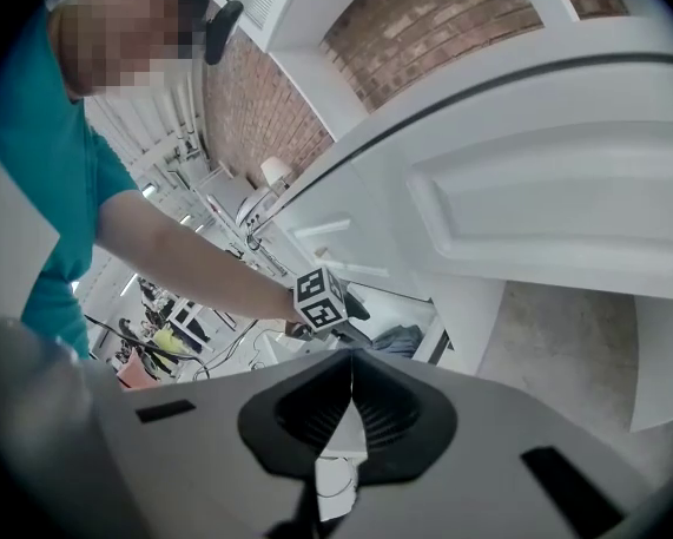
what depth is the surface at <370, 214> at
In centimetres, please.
19.5cm

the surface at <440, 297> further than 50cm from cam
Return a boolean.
False

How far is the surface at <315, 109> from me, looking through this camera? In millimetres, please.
485mm

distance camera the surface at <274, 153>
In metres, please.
1.405m

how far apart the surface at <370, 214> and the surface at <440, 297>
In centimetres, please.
18.0cm

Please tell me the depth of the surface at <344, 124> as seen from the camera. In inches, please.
21.5in

